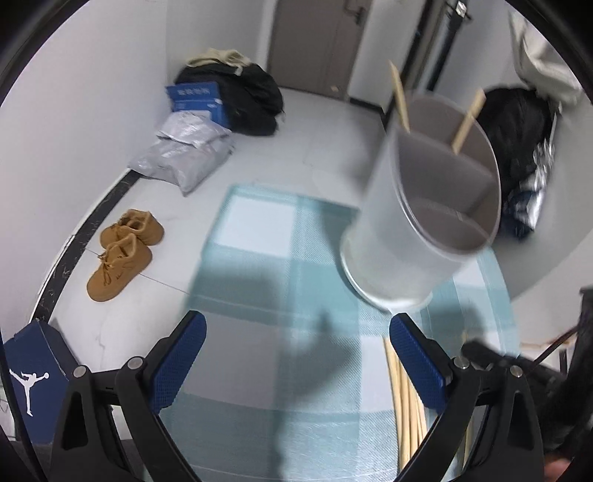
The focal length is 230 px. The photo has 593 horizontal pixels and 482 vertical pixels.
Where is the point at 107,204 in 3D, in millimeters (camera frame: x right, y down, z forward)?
(-769, -195, 679)

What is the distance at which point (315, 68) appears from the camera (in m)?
1.695

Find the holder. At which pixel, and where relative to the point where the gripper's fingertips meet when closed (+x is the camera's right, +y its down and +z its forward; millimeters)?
(418, 222), offset (80, -54, 1)

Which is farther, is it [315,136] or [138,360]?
[315,136]

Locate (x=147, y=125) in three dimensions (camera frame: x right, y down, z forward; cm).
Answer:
(-67.7, -58.1, 75.7)

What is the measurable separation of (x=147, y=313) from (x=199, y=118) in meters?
0.875

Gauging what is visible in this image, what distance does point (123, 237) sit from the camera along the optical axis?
22.43 inches

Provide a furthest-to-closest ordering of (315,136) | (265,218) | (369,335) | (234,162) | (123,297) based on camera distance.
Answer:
(315,136) → (234,162) → (123,297) → (265,218) → (369,335)

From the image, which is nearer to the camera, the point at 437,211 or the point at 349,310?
the point at 437,211

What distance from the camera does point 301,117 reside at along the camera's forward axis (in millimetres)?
1440

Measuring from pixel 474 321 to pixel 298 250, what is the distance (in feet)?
0.804

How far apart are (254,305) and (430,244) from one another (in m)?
0.147

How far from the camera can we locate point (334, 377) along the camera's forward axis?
0.545ft

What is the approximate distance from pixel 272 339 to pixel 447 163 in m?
0.201

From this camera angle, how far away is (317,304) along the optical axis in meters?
0.203

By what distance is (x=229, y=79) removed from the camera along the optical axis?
79.9 centimetres

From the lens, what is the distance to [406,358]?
8.4 centimetres

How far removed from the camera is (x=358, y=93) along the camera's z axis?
6.003 feet

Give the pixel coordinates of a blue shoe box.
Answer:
(29,370)
